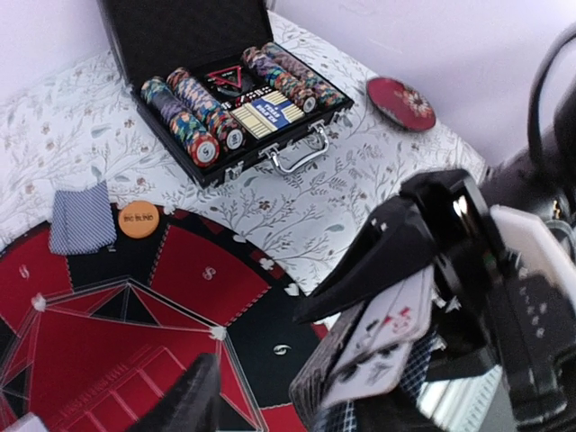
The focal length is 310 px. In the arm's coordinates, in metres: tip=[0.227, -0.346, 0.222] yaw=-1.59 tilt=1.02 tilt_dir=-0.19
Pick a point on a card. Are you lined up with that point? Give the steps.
Card: pixel (373, 377)
Where the gripper would land if it went straight down: (232, 375)
Offset right in the image ≈ 0.019 m
Offset up in the image ≈ -0.005 m
Image right, in the arm's axes = (cos(yaw), sin(yaw)) = (cos(-1.59), sin(-1.59)) = (-0.019, -1.000)
Image up, in the arm's axes = (-sin(yaw), cos(yaw)) = (1.000, -0.019)
Move = offset right × image right + offset up × image up = 0.019 × (-0.019, -1.000) + (-0.005) × (1.000, -0.019) = (-0.005, -0.019) m
Target = tip + move = (0.227, -0.346) + (-0.005, -0.019) = (0.222, -0.365) m
Distance to move = √((-0.005)² + (-0.019)²) = 0.01965 m
Lined up (within 0.02 m)? 0.01965 < 0.02, so yes
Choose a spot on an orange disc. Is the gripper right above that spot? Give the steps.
Orange disc: pixel (139, 218)
Where the gripper would land if it went straight down: (232, 375)
Offset right in the image ≈ -0.119 m
Offset up in the image ≈ 0.160 m
Image right, in the arm's axes = (cos(yaw), sin(yaw)) = (cos(-1.59), sin(-1.59)) = (-0.019, -1.000)
Image up, in the arm's axes = (-sin(yaw), cos(yaw)) = (1.000, -0.019)
Move = offset right × image right + offset up × image up = -0.119 × (-0.019, -1.000) + 0.160 × (1.000, -0.019) = (0.162, 0.116) m
Target = tip + move = (0.227, -0.346) + (0.162, 0.116) = (0.389, -0.230) m
Distance to move = √(0.162² + 0.116²) = 0.199 m
Lined up (within 0.02 m)? 0.199 ≥ 0.02, so no
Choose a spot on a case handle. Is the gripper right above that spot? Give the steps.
Case handle: pixel (273, 153)
Where the gripper would land if it went straight down: (232, 375)
Offset right in the image ≈ 0.032 m
Offset up in the image ≈ 0.266 m
Image right, in the arm's axes = (cos(yaw), sin(yaw)) = (cos(-1.59), sin(-1.59)) = (-0.019, -1.000)
Image up, in the arm's axes = (-sin(yaw), cos(yaw)) = (1.000, -0.019)
Move = offset right × image right + offset up × image up = 0.032 × (-0.019, -1.000) + 0.266 × (1.000, -0.019) = (0.265, -0.037) m
Target = tip + move = (0.227, -0.346) + (0.265, -0.037) = (0.492, -0.383) m
Distance to move = √(0.265² + (-0.037)²) = 0.268 m
Lined up (within 0.02 m)? 0.268 ≥ 0.02, so no
